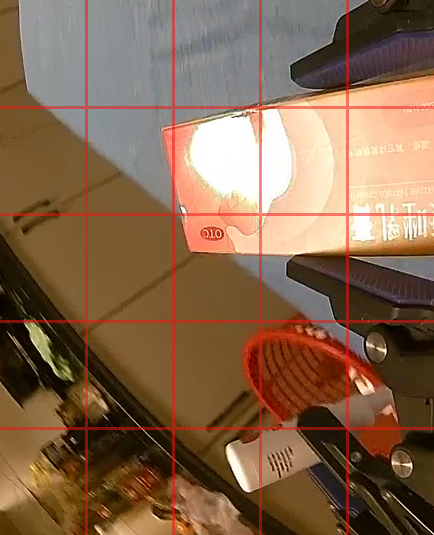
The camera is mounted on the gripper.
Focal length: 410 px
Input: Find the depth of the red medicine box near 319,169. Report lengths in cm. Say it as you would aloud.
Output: eleven centimetres
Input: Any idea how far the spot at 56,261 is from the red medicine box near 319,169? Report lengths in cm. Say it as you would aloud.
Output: one hundred four centimetres
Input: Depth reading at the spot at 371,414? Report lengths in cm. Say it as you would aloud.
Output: twenty centimetres
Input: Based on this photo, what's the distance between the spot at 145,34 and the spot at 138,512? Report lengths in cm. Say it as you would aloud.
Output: one hundred six centimetres
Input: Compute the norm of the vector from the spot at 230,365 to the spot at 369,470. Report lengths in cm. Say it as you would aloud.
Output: eighty-two centimetres
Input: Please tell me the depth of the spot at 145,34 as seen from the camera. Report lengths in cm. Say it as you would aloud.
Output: twenty-eight centimetres
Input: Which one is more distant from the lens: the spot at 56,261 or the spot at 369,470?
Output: the spot at 56,261
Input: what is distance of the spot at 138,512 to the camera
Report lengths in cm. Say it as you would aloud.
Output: ninety-two centimetres
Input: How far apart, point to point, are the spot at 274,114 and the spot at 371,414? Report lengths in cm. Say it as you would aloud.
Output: seventeen centimetres
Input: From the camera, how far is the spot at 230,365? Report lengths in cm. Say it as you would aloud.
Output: ninety-six centimetres
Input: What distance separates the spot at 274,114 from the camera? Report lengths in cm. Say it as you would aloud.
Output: eleven centimetres
